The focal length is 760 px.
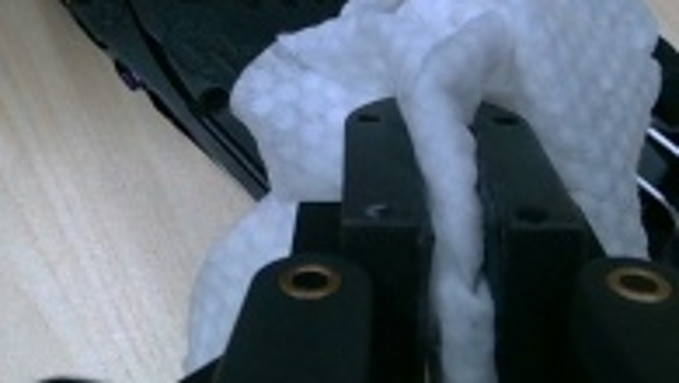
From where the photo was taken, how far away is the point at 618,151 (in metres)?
0.095

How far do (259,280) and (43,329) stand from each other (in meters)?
0.093

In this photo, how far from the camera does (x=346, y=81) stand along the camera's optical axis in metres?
0.090

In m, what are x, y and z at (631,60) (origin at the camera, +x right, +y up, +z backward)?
(0.038, 0.017, -0.097)

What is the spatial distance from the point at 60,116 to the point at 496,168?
116 millimetres

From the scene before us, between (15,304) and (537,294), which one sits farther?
(15,304)

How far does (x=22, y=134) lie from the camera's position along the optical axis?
0.165m

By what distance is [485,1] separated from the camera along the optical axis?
8.9 cm

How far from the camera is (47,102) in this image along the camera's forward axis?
0.551 feet

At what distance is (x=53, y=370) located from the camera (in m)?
0.144

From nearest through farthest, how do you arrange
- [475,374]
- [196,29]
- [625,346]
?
[625,346]
[475,374]
[196,29]

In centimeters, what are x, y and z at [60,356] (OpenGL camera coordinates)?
(-5.1, -3.0, -14.5)

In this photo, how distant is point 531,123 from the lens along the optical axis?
0.092 metres

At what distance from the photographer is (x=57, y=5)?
0.588 feet

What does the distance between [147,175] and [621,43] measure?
3.91 inches

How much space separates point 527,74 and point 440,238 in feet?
0.077

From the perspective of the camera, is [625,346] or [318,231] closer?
[625,346]

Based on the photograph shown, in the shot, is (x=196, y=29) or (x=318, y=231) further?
(x=196, y=29)

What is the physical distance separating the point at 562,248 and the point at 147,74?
0.076 meters

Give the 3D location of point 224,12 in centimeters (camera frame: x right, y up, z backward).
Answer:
(-2.1, 3.2, -13.4)

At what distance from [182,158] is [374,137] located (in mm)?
82

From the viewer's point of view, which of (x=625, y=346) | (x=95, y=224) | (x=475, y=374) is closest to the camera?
(x=625, y=346)

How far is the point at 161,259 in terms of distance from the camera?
0.151 m
